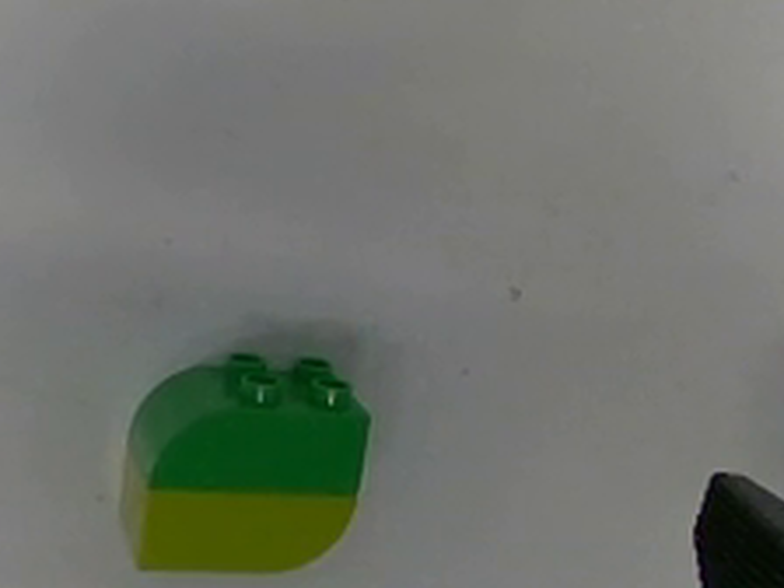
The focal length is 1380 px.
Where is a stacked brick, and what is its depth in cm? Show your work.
Pixel: (246, 463)
Edges: (127, 462), (365, 462)
Size in pixels = 365 - 127 = 238 px
Actual size: about 5.2 cm
Depth = focal length * actual size / size in pixels = 1380 * 5.2 / 238 = 30.2 cm
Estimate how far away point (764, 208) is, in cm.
35.2
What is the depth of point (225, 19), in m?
0.299
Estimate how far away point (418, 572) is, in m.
0.353
